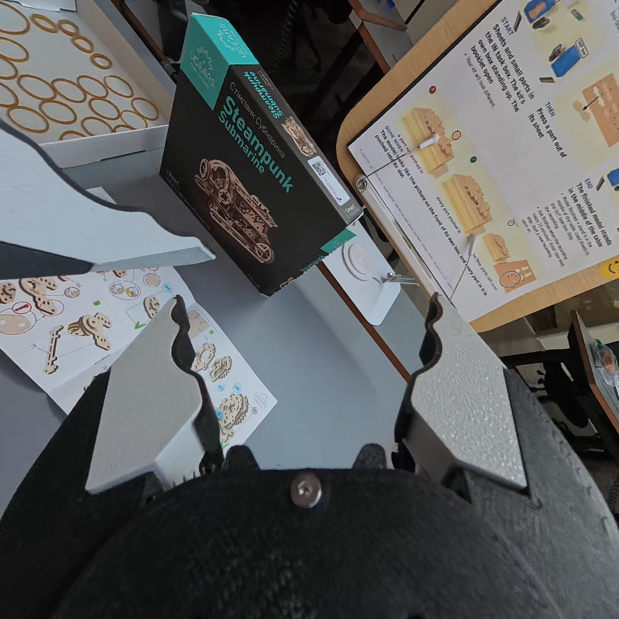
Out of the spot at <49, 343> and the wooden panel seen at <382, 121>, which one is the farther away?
the wooden panel seen at <382, 121>
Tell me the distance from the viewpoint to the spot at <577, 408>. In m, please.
2.147 m
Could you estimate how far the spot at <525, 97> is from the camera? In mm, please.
260 mm
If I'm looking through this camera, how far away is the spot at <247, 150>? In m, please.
0.228 m
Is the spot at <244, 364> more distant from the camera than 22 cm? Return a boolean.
true
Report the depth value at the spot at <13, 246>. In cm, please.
6.3 cm
